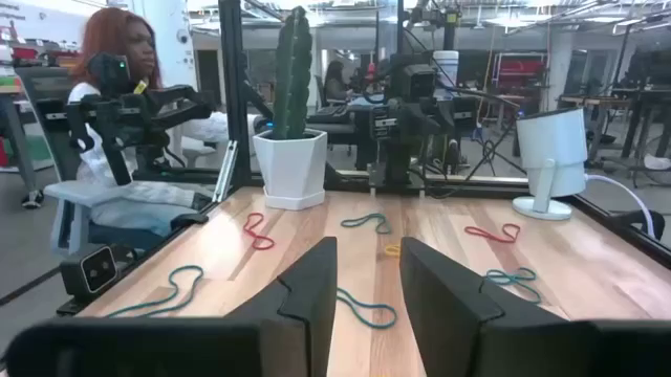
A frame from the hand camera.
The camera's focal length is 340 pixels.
Who is nearer to the camera, the spot at pixel (433, 20) or the spot at pixel (177, 41)?
[a] the spot at pixel (177, 41) [b] the spot at pixel (433, 20)
b
Tell me how far into the scene the spot at pixel (593, 154) sits, measured from the camera.
[a] 13.4 ft [b] 8.8 ft [c] 3.8 ft [d] 5.8 ft
a
depth of the spot at pixel (277, 150) relative to the spot at pixel (392, 293), how much more
[a] 0.4 ft [b] 1.3 ft [c] 0.7 ft
c
depth check: the spot at pixel (641, 18) vs the spot at pixel (384, 118), which is farther
[a] the spot at pixel (641, 18) [b] the spot at pixel (384, 118)
a
Measure the spot at pixel (392, 293) to the spot at pixel (177, 41), straight line.
[a] 6.2 ft [b] 12.3 ft [c] 8.8 ft
b
